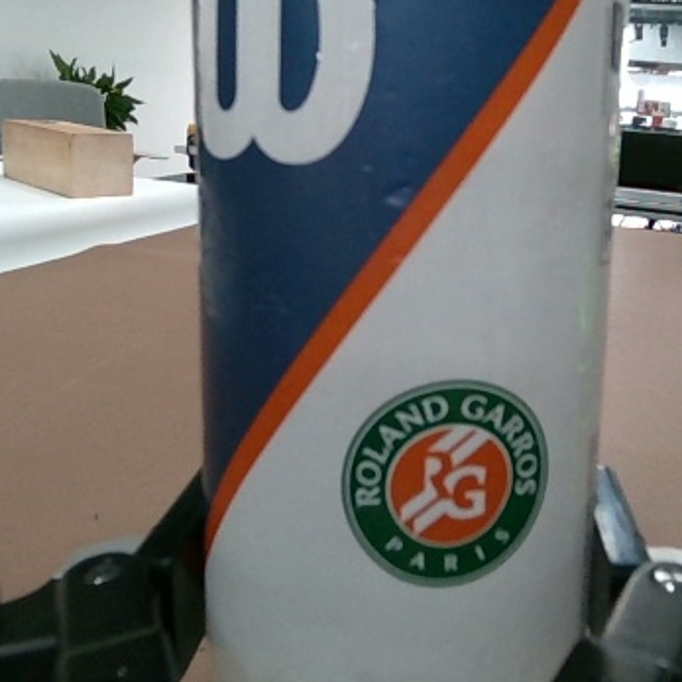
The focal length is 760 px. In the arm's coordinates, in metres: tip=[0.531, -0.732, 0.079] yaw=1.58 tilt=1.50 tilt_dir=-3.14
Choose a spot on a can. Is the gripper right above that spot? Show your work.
Can: at (401, 230)
Going straight down, the gripper lands: below the picture
Offset right in the picture ≈ -0.002 m
Offset up in the picture ≈ -0.056 m, ignoring height (the point only appears above the landing spot because of the viewpoint)
Picture right, in the arm's axes = (cos(yaw), sin(yaw)) = (cos(1.58), sin(1.58)) = (-0.009, 1.000)
Picture up, in the arm's axes = (-sin(yaw), cos(yaw)) = (-1.000, -0.009)
Move = offset right × picture right + offset up × picture up = -0.002 × (-0.009, 1.000) + (-0.056) × (-1.000, -0.009) = (0.056, -0.001) m
New position = tip + move = (0.531, -0.732) + (0.056, -0.001) = (0.587, -0.733) m
Length of the move = √(0.056² + (-0.001)²) = 0.056 m
Lined up (within 0.02 m)? 0.056 ≥ 0.02, so no
